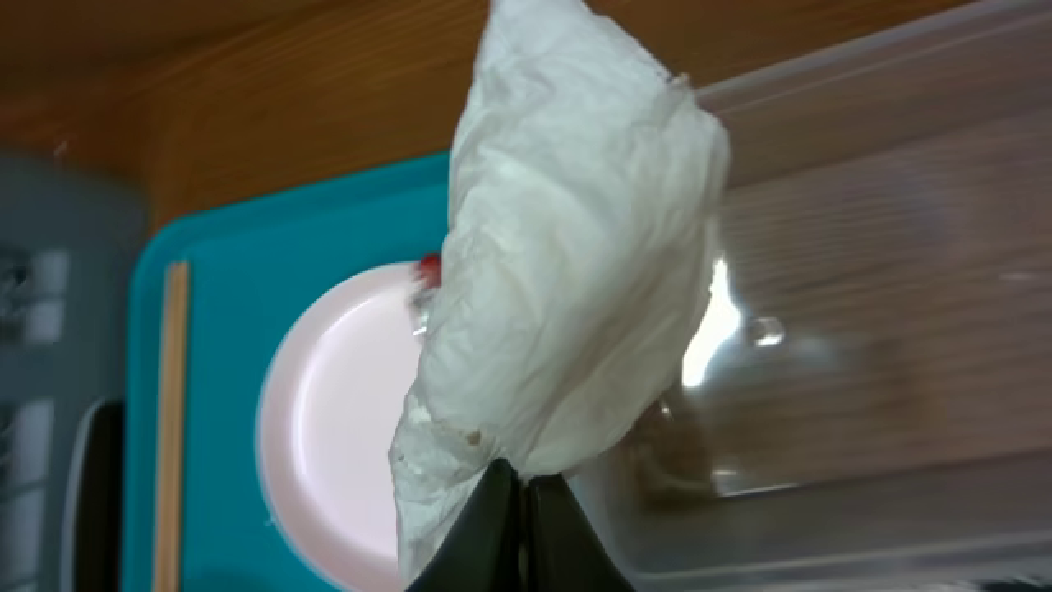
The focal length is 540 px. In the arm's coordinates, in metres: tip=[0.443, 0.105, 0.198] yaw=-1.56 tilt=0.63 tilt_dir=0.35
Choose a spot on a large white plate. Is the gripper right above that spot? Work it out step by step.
Large white plate: at (341, 372)
Spot straight below the gripper: (610, 416)
Error right in the image ≈ -0.163 m
Error up in the image ≈ 0.022 m
Image right, in the arm's axes = (cos(yaw), sin(yaw)) = (cos(-1.56), sin(-1.56)) = (0.011, -1.000)
Image up, in the arm's axes = (-sin(yaw), cos(yaw)) = (1.000, 0.011)
Move = error right × image right + error up × image up = -0.163 × (0.011, -1.000) + 0.022 × (1.000, 0.011) = (0.020, 0.163) m
New position = tip + move = (0.443, 0.105) + (0.020, 0.163) = (0.463, 0.268) m
Distance to move = √(0.020² + 0.163²) = 0.164 m
Lined up (within 0.02 m)? 0.164 ≥ 0.02, so no
